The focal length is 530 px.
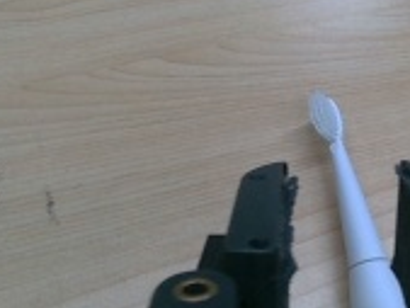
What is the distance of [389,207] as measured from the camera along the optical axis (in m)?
0.221

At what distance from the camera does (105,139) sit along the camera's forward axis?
9.44 inches

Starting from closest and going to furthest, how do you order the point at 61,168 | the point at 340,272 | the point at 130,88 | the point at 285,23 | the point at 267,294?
1. the point at 267,294
2. the point at 340,272
3. the point at 61,168
4. the point at 130,88
5. the point at 285,23

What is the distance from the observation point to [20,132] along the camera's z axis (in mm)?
242

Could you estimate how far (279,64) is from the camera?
26.5cm

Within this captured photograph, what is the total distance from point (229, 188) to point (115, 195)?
4.7 cm

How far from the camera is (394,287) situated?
0.595 feet

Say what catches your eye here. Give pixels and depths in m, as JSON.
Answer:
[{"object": "toothbrush", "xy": [360, 238], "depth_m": 0.199}]

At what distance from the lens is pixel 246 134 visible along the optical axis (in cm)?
24.2

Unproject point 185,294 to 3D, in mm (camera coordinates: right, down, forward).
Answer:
(-2, 19, 72)

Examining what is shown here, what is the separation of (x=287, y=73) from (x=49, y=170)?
11.9 cm

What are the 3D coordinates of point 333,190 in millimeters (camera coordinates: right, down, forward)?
(57, 16, 226)

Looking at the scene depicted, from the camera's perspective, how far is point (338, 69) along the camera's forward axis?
0.264 metres

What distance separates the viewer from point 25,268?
0.208m

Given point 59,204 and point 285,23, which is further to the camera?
point 285,23

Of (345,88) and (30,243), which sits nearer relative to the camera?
(30,243)

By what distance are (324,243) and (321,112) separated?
0.060 metres

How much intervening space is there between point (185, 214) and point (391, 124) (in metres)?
0.108
